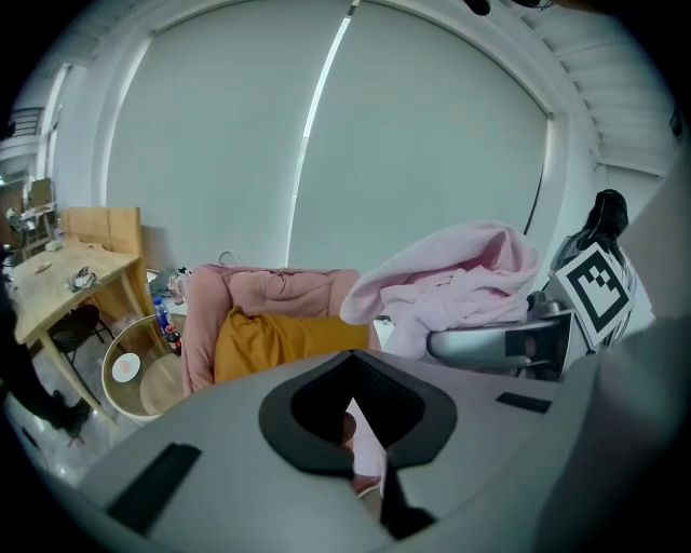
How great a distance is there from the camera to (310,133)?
0.609 meters

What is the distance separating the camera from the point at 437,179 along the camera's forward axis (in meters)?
0.747

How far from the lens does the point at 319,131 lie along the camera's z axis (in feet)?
1.995

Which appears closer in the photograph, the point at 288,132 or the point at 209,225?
the point at 288,132

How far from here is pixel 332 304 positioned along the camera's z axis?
25.12 inches

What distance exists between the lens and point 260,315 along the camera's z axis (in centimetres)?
47.8

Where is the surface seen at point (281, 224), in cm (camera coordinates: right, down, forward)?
(-35.4, -27.1, 81.7)

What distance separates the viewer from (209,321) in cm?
39.1

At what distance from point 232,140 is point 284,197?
0.424 meters

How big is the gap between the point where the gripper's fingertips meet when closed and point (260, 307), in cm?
50.2

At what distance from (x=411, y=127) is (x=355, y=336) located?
3.283ft

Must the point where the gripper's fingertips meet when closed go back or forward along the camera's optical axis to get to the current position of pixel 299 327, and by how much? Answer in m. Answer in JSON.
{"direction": "forward", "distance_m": 0.367}

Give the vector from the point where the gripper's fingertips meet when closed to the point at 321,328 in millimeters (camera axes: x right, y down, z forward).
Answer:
(-91, 119, 387)

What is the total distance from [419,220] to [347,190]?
43.1 cm

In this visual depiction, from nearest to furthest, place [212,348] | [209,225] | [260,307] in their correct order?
[212,348] → [260,307] → [209,225]

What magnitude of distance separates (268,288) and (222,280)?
16.1 centimetres

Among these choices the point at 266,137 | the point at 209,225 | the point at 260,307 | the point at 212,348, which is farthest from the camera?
the point at 209,225

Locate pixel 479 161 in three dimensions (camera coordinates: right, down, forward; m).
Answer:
(0.796, -0.681, 0.698)

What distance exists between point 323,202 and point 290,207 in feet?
0.577

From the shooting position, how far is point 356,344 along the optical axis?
523 mm

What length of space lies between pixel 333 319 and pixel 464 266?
1.539 feet

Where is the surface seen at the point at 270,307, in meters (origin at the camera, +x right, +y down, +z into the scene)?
(-0.265, 0.113, 0.526)

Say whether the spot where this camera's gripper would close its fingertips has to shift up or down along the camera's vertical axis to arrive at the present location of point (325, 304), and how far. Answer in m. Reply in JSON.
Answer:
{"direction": "down", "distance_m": 0.063}

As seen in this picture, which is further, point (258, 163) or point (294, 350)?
point (258, 163)

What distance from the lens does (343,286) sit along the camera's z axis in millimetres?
657

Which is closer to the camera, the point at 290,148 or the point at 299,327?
the point at 299,327

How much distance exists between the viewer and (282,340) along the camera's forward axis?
1.422ft
